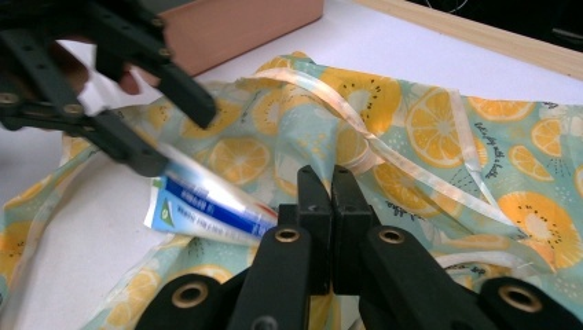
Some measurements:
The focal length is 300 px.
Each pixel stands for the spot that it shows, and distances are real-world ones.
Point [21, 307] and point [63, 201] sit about 7.8 cm from each other.
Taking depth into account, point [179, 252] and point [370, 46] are 29.0 cm apart.
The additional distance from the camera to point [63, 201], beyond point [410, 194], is 4.7 cm.
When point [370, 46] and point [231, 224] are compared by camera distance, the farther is point [370, 46].
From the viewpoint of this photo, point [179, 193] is 18.5 cm away.
